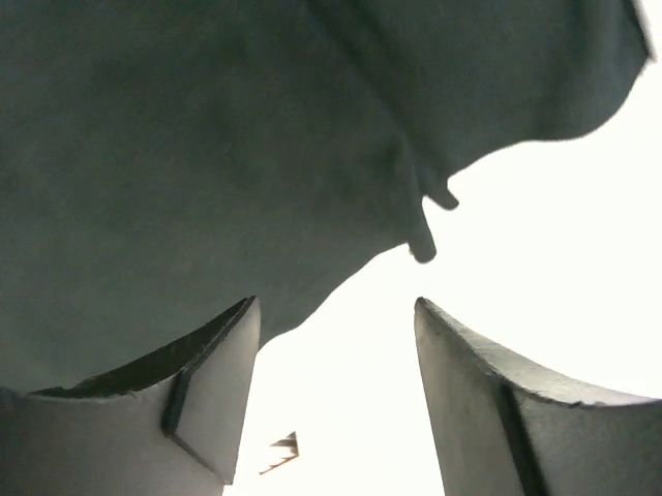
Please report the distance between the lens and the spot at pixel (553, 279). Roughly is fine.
Roughly 31 cm
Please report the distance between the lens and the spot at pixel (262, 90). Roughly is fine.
Roughly 14 cm
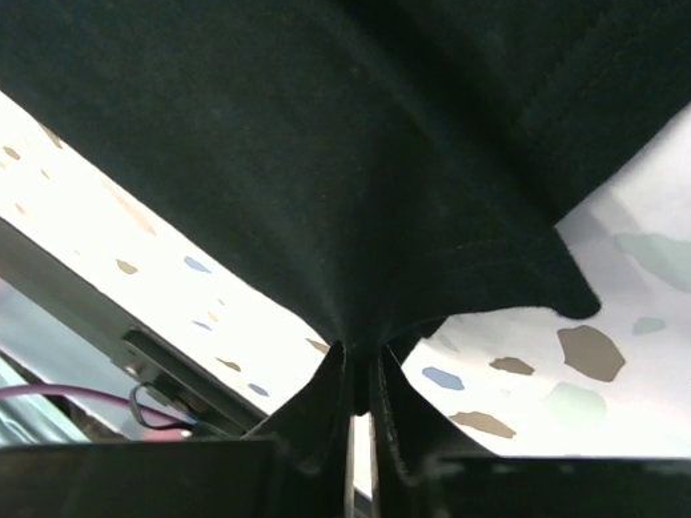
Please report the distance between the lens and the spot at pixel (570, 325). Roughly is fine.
Roughly 12 cm
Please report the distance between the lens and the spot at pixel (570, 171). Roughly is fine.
Roughly 9 cm
